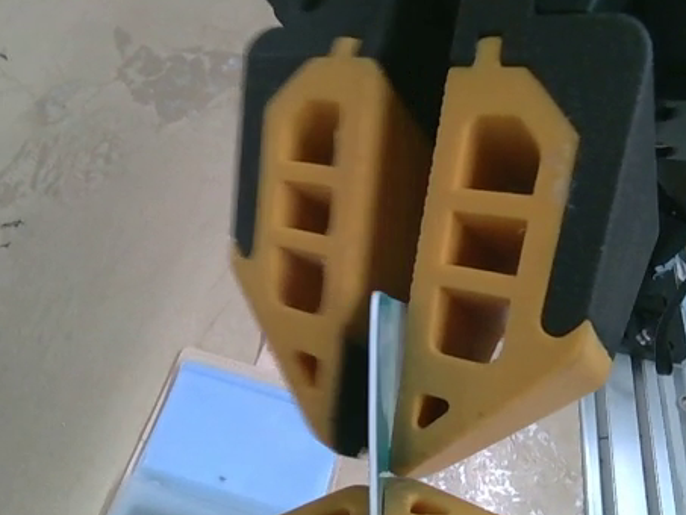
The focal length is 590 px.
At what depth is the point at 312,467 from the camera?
311 millimetres

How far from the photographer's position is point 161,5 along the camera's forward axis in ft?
1.75

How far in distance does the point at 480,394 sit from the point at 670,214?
1.200 ft

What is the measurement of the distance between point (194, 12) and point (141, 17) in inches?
1.79

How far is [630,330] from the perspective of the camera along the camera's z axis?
39.8 centimetres

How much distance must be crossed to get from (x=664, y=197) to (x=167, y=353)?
1.064 feet

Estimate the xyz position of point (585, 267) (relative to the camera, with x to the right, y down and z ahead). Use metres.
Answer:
(0.031, 0.001, 0.073)

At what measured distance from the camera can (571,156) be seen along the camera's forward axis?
0.243ft

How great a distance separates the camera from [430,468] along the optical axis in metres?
0.09

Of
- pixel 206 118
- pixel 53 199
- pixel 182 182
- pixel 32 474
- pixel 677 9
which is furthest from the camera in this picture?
pixel 206 118

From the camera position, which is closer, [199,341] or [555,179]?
[555,179]

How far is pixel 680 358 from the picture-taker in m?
0.40

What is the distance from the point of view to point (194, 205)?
40.9 centimetres

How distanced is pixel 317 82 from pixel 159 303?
0.952ft

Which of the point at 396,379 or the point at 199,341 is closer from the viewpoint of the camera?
the point at 396,379

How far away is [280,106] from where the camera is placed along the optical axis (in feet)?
0.33

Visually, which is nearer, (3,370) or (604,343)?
(604,343)

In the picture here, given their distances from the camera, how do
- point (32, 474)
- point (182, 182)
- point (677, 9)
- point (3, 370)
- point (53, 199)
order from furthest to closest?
point (182, 182) > point (53, 199) > point (3, 370) > point (32, 474) > point (677, 9)

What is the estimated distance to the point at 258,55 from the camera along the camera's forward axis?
102mm

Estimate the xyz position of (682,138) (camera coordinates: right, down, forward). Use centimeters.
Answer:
(6.9, -2.4, 11.8)

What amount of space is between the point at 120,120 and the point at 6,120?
0.07m

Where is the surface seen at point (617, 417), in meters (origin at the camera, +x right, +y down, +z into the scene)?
(0.178, 0.103, 0.368)

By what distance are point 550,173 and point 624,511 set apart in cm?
33.2
